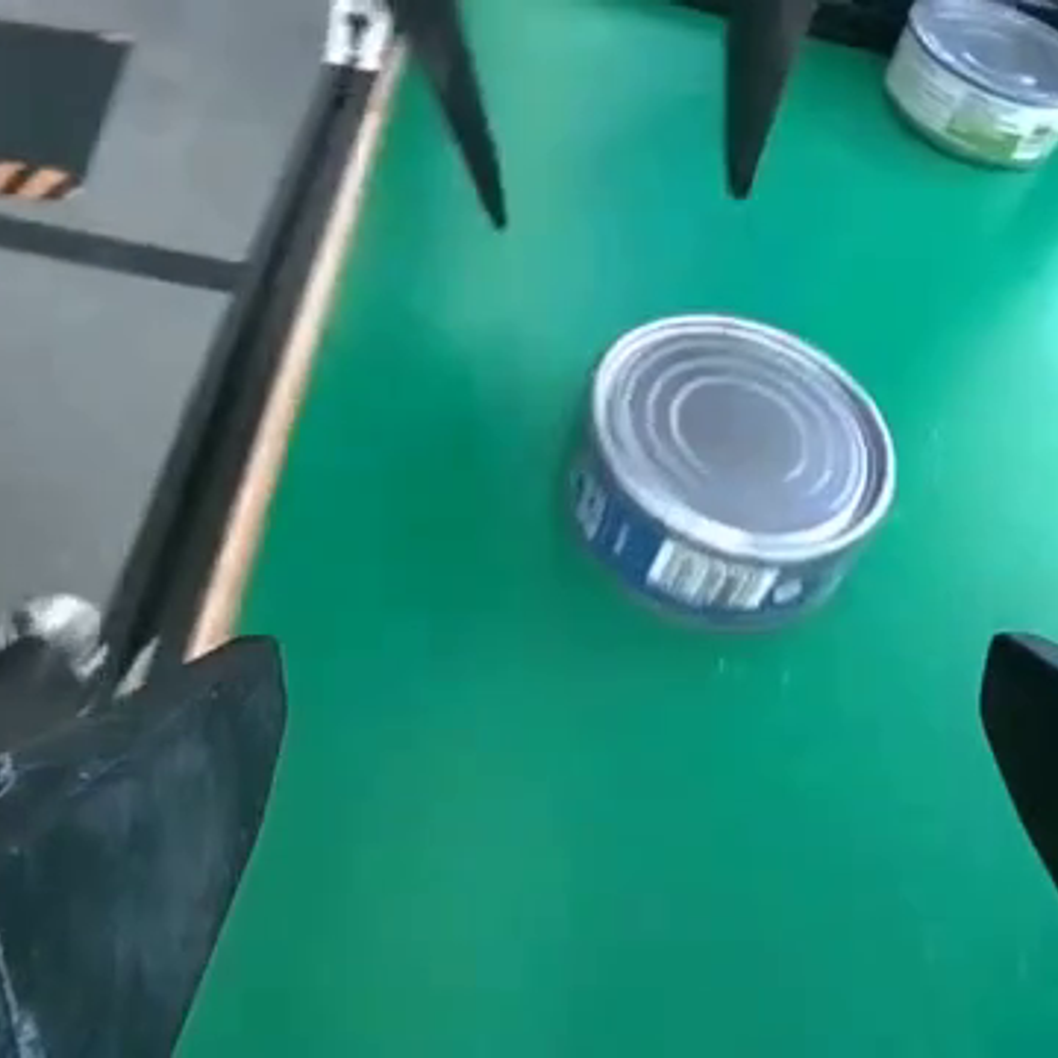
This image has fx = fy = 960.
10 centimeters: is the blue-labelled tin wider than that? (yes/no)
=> No
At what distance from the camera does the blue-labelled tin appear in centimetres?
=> 23.7 centimeters
